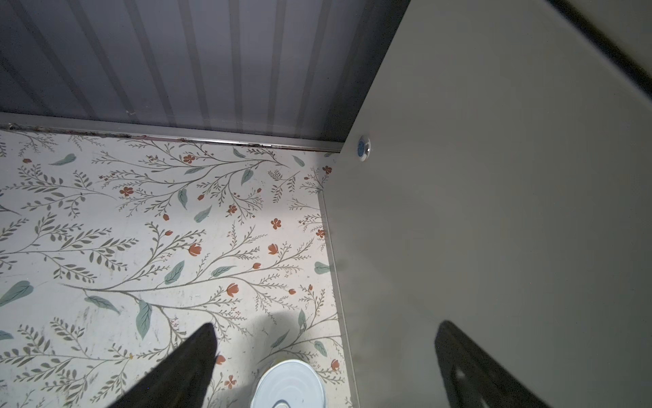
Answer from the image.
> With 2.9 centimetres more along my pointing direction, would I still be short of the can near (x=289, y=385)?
Yes.
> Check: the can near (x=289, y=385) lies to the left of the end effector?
Yes.
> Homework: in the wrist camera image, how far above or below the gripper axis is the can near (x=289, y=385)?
Down 16.9 centimetres.
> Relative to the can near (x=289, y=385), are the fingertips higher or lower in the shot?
Higher.
